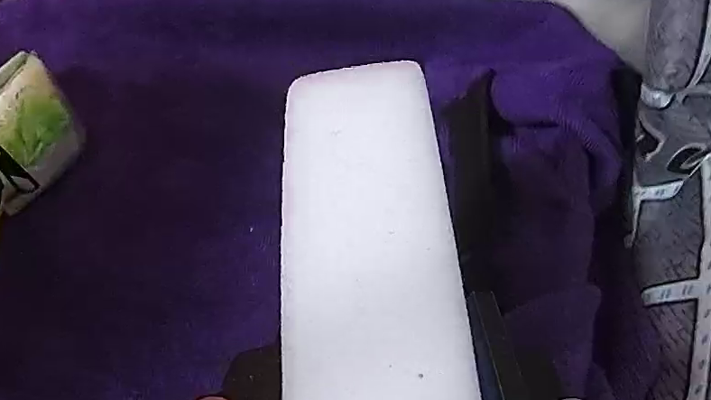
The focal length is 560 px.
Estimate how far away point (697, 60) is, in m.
0.144
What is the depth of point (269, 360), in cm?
8.7
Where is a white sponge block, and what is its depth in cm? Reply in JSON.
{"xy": [379, 367], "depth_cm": 8.2}
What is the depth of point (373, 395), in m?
0.079
